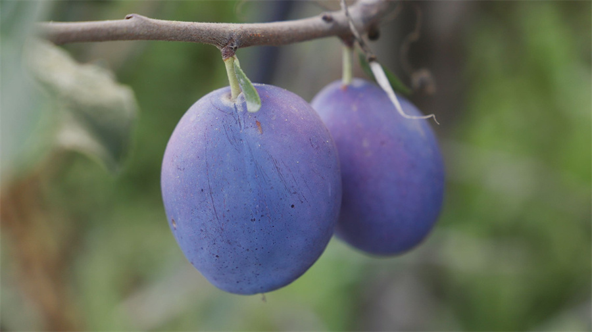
Would you say the fruit stalk near (347, 65) sits under 4 inches away from the camera? nope
So which is further, the plum near (252, 189) or pixel (354, 217)? pixel (354, 217)
Tell me the distance between the fruit stalk near (347, 65) and the plum near (252, 189). (Unit: inches) Round it. Say it as you would aloud. two inches
If I drew a straight line from pixel (170, 187) to pixel (354, 217), how long would it be? (Unit: inches) Round it. Say it as you would aloud. two inches
